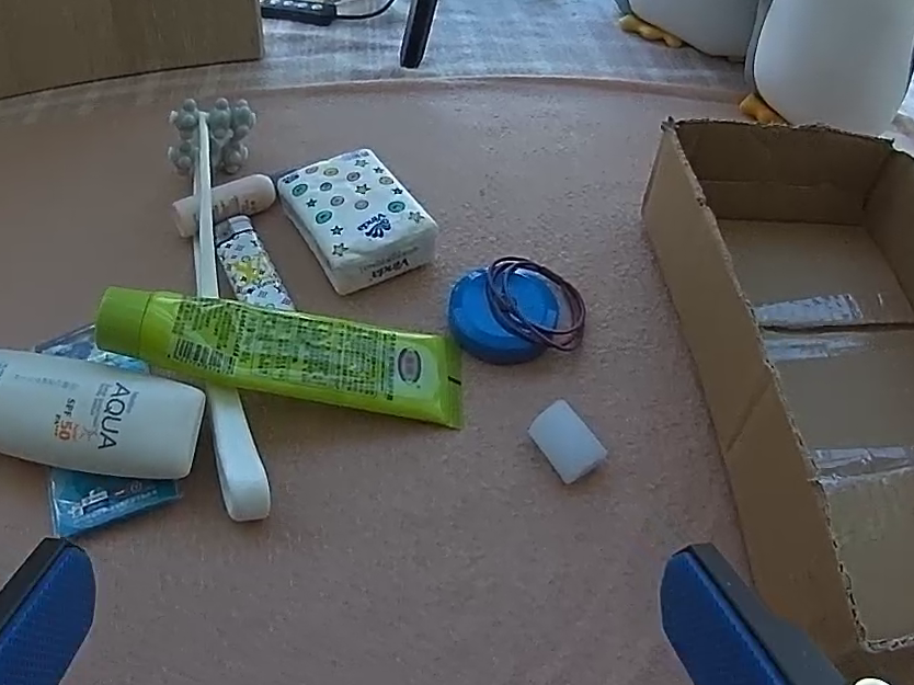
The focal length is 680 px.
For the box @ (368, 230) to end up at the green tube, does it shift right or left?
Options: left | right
left
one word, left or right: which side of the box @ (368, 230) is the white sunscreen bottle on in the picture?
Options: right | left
left
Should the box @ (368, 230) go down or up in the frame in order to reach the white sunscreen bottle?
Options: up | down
down
